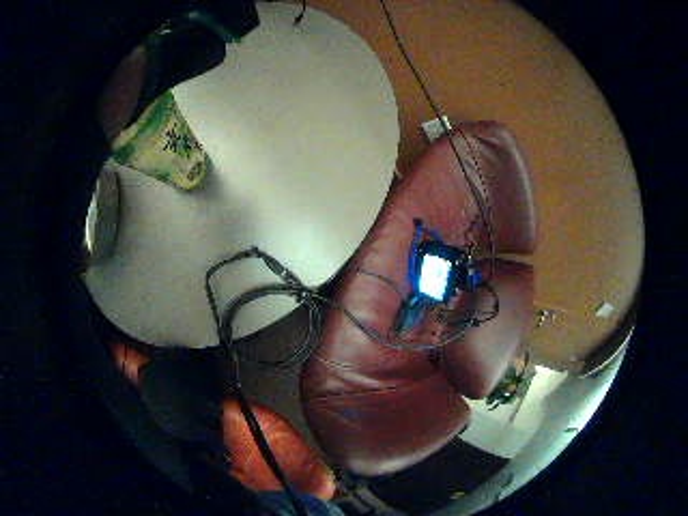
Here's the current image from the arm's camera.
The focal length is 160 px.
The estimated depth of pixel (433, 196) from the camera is 31.5 cm.
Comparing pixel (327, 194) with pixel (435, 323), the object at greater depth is pixel (435, 323).
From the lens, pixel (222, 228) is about 18.7 cm away.
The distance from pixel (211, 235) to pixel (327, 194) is 18.4 cm.
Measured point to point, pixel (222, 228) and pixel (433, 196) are 38.6 cm apart.
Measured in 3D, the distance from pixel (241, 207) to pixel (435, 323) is 60.0 cm.
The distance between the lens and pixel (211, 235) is 17.9 cm.
